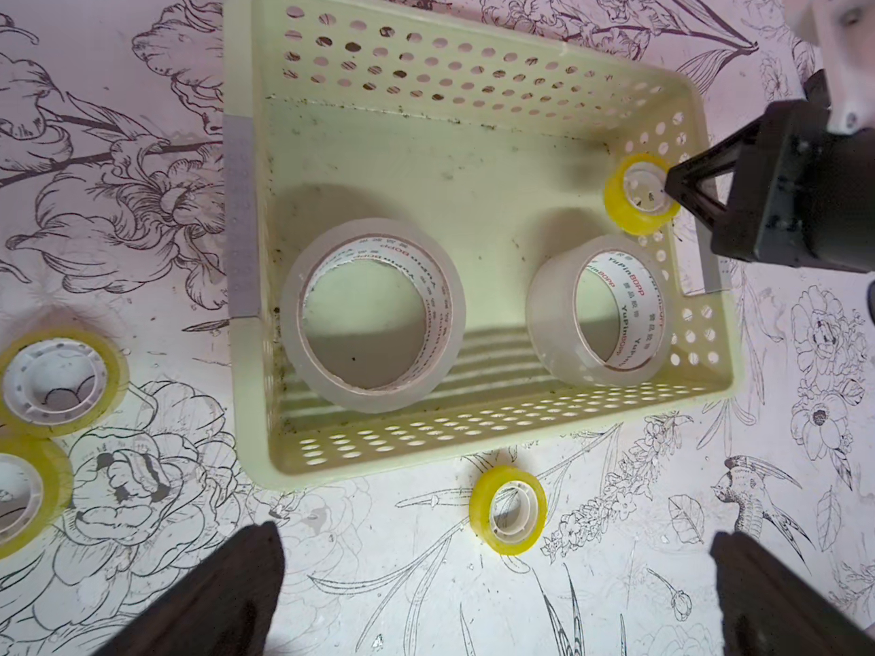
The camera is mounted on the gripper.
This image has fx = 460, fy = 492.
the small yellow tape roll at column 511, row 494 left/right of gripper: right
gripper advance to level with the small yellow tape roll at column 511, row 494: 0.159 m
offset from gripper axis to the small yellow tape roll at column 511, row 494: right 0.011 m, then down 0.167 m
